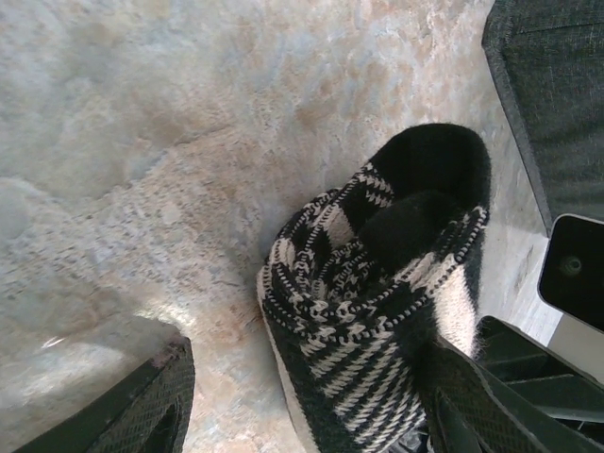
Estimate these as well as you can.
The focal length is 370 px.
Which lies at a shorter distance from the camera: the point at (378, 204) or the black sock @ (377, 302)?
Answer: The black sock @ (377, 302).
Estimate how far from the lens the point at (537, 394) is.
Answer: 12 cm.
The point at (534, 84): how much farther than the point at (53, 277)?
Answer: 11 cm.
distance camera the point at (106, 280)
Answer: 8 cm.
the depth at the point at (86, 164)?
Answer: 7 cm.
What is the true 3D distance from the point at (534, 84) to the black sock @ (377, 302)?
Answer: 17 cm.
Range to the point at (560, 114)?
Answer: 20 cm.
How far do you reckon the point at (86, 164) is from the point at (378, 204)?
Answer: 7 cm.
